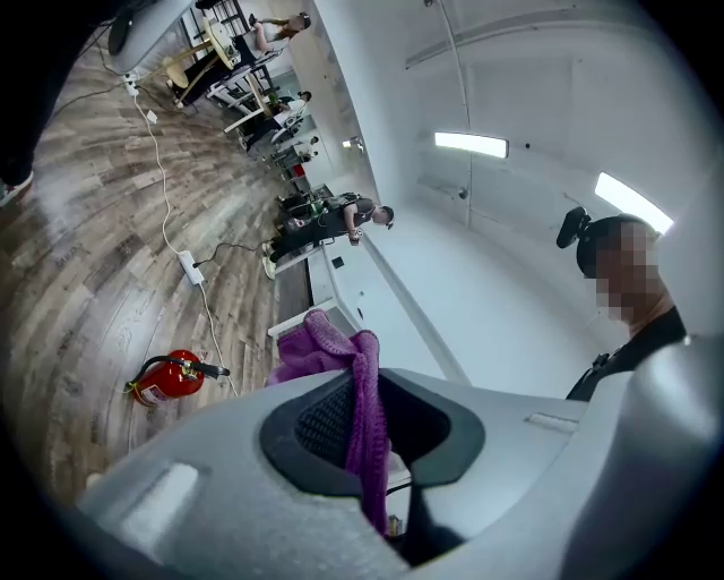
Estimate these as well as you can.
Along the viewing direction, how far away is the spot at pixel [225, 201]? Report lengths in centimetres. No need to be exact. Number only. 143
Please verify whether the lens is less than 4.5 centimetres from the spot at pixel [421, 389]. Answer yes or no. no
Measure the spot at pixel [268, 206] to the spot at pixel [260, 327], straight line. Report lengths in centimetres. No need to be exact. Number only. 246
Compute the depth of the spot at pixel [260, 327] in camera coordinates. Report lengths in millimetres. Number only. 1309
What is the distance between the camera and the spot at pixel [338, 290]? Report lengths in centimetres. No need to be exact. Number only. 140
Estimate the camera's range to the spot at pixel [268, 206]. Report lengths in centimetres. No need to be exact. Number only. 274
